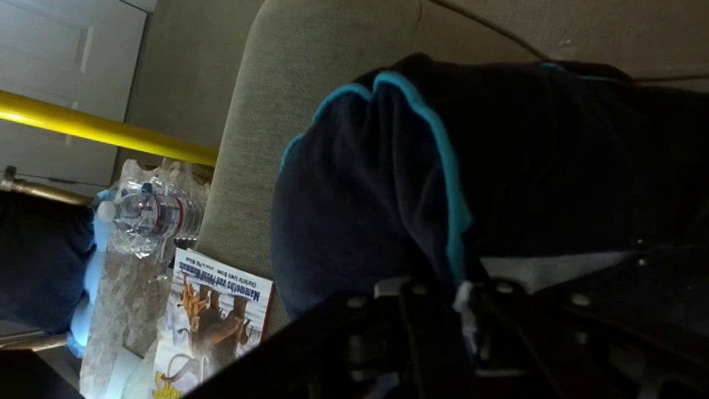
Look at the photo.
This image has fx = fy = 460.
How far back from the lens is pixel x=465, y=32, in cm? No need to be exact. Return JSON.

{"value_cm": 53}

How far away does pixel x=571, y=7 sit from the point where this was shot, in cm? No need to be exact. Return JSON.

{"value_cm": 102}

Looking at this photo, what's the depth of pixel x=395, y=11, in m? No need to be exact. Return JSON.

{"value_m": 0.49}

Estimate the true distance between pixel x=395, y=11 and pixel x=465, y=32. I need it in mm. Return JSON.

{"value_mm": 96}

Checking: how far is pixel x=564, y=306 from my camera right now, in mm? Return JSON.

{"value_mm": 119}

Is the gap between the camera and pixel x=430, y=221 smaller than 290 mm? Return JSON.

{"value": true}

